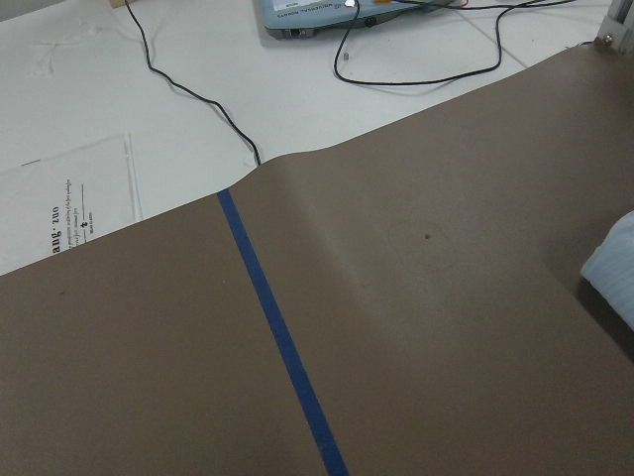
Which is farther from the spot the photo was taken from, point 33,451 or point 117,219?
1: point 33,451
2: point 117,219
2
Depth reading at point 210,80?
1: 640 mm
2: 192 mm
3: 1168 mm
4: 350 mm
1
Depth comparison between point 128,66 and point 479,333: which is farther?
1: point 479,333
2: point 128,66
2
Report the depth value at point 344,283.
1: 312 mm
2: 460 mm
1
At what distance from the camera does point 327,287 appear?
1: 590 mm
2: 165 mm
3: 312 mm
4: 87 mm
3
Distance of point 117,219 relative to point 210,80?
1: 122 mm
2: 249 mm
2
